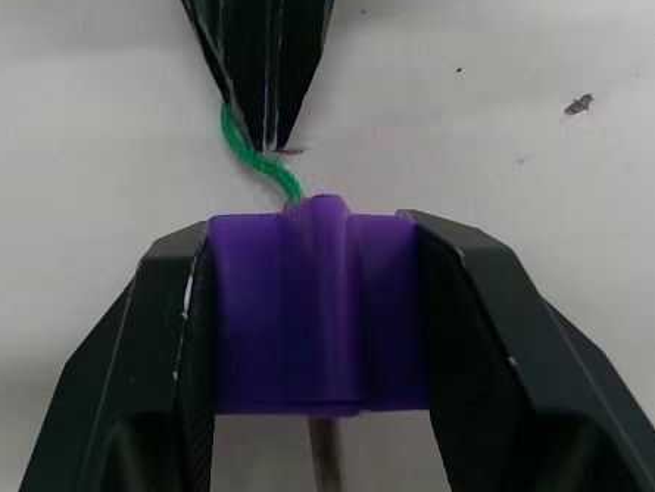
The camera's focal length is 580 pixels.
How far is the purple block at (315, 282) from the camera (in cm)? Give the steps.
True span: about 3.0 cm
Edge pixels: (312, 198), (322, 417)
Apparent span = sqrt((322 - 312)^2 + (417 - 198)^2) = 219 px
Distance = focal length * true span / apparent span = 580 * 3.0 / 219 = 7.9 cm
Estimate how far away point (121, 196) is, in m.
0.106
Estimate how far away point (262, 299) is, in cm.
8.3
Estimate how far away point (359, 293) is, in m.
0.082
